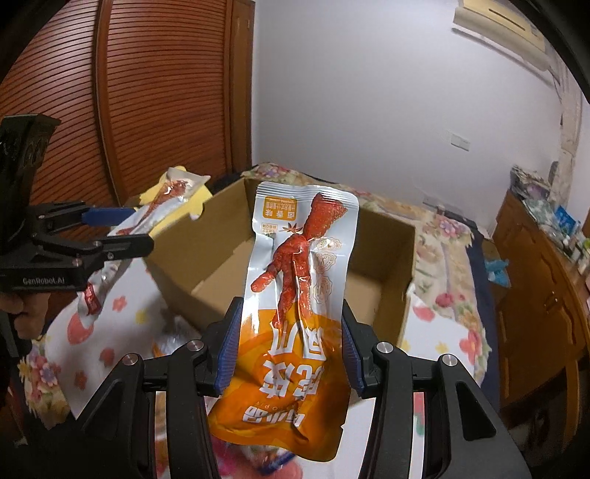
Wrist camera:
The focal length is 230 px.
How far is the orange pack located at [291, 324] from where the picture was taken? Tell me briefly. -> 0.105 metres.
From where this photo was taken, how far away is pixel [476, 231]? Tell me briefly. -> The depth is 1.016 metres.
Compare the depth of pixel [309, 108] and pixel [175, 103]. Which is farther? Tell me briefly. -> It would be pixel [309, 108].
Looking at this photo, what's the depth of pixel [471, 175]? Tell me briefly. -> 1.400 metres from the camera.
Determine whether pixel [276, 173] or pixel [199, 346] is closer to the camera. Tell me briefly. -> That would be pixel [199, 346].
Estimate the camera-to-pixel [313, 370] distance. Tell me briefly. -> I'd say 0.093 metres.
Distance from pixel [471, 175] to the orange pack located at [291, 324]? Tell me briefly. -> About 2.114 metres apart.
